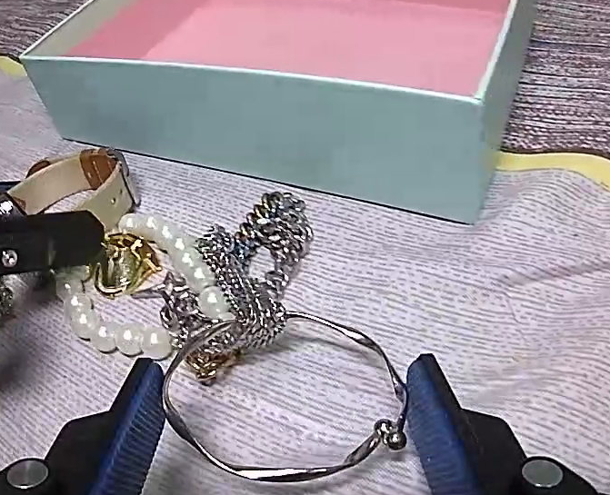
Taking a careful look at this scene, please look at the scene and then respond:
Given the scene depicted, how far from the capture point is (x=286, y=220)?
0.610ft

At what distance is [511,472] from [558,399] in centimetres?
6.2

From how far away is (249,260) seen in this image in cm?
18.0

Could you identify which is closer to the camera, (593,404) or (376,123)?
(593,404)

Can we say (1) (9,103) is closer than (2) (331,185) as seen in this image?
No

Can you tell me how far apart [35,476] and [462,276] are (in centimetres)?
12.8

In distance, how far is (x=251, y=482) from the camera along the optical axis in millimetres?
128

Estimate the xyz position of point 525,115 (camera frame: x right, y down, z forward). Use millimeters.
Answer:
(89, -52, 207)

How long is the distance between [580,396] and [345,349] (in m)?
0.07

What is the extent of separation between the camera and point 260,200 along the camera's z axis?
19.5cm

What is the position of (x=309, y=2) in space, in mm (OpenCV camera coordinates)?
(3, -139, 295)

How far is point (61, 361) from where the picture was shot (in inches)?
6.59

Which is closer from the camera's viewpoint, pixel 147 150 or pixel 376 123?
pixel 376 123

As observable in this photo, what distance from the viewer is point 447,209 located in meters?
0.17

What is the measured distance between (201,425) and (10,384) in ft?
0.24

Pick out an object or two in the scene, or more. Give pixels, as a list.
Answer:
- shiny bangle (290,402)

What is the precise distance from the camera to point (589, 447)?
0.12 metres

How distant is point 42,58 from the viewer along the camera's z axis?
0.21 m
